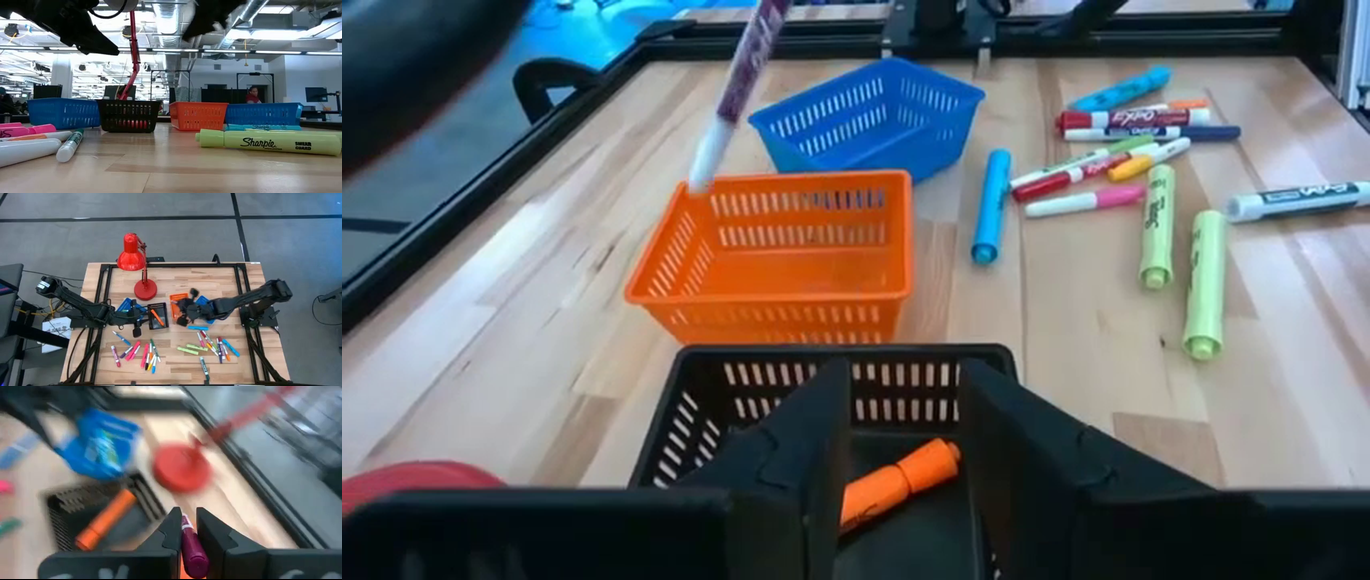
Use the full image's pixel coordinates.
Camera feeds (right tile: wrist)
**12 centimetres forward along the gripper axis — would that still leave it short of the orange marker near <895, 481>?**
No.

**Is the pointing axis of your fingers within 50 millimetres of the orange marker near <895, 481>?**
No.

